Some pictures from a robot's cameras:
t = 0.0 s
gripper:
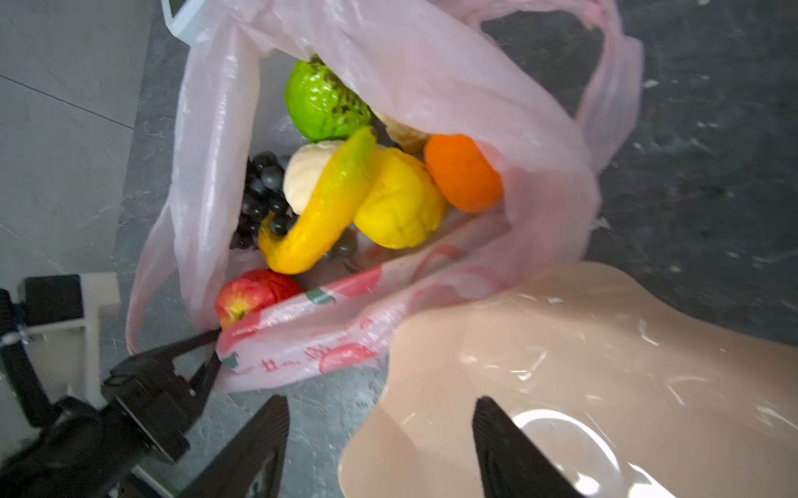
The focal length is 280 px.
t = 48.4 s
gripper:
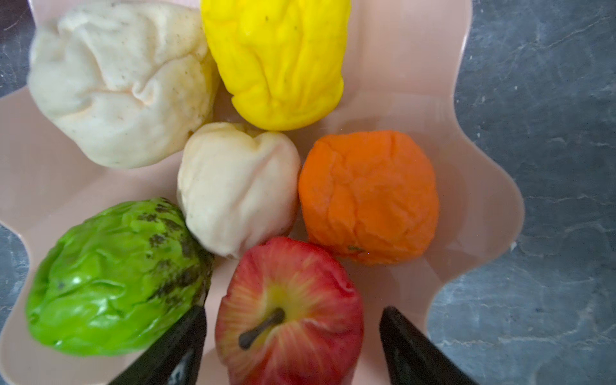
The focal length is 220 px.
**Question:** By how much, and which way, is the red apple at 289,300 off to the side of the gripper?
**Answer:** Something like 0.1 centimeters left.

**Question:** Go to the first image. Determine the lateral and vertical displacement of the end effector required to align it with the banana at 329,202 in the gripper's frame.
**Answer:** 3.1 centimeters left and 3.3 centimeters up.

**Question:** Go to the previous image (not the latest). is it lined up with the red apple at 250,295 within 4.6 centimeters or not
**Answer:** No

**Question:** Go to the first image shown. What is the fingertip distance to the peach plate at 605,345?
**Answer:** Around 12.5 centimeters, I'd say.

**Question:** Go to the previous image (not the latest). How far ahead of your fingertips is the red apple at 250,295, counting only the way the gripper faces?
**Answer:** Looks like 12.7 centimeters.

